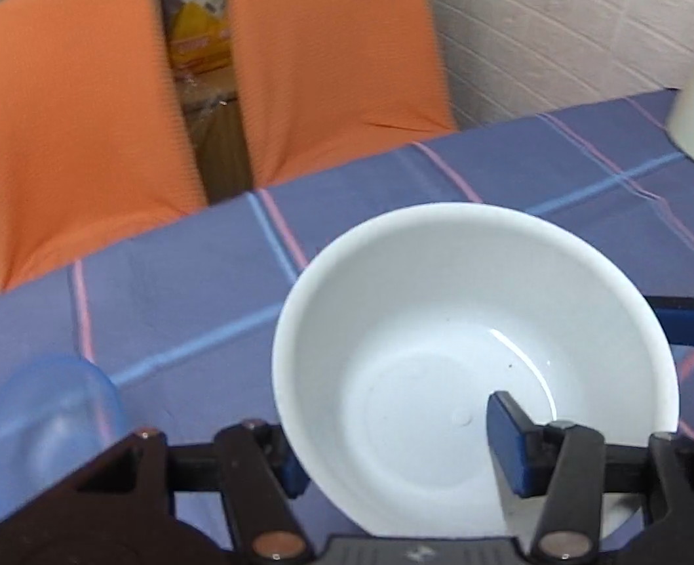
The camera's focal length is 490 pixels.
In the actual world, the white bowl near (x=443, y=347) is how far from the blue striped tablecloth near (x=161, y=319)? 209 mm.
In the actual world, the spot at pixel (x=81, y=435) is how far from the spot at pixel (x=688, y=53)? 757 mm.
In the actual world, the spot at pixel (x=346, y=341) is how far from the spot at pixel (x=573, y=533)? 90 mm.
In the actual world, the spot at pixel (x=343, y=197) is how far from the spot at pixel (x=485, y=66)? 688 mm.
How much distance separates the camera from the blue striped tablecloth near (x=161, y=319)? 296 mm.
